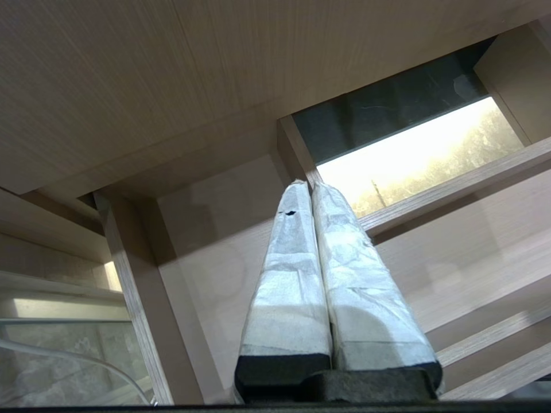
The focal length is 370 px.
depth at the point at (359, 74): 40.6 centimetres
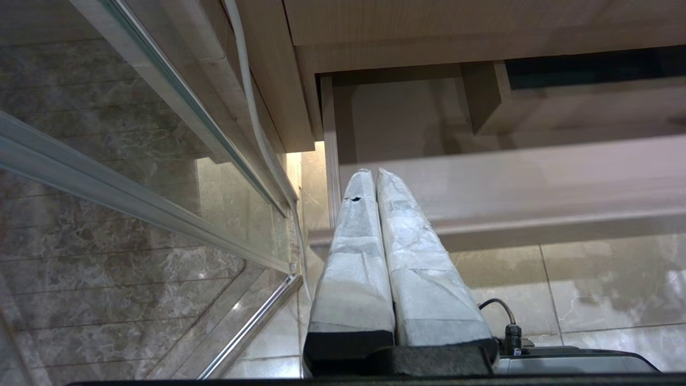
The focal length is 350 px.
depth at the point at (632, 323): 80.2 centimetres
